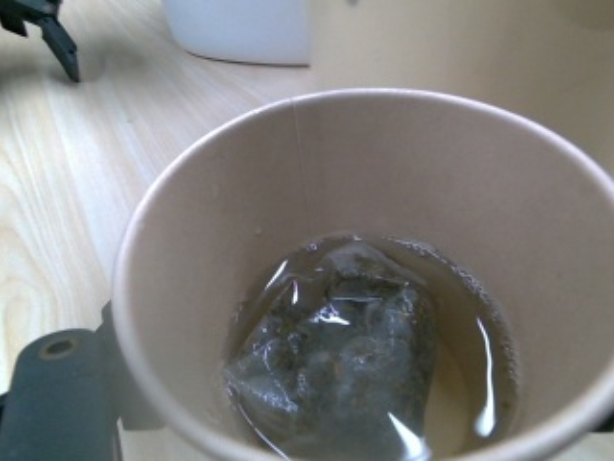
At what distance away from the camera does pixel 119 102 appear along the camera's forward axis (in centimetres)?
28.4

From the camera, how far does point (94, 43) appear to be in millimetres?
367

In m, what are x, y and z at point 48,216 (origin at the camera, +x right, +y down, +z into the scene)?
(-0.127, -0.007, 0.206)

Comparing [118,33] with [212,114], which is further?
[118,33]

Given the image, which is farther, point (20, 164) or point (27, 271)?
point (20, 164)

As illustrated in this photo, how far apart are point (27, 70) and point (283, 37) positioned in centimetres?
21.8

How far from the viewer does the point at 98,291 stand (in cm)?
17.0

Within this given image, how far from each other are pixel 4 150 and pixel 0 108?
0.210 feet

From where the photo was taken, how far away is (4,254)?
0.622 feet

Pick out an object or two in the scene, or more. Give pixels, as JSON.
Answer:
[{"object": "teabag", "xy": [334, 358]}]

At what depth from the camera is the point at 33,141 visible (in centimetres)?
25.9

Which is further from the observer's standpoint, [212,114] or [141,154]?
[212,114]

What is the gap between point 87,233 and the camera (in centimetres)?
19.5

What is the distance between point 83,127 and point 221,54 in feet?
0.365

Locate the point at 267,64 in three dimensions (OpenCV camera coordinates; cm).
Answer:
(-2.8, -12.0, 30.1)

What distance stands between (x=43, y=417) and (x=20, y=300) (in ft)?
0.485

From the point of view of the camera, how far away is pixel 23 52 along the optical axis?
366 mm

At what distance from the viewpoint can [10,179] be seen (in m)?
0.231
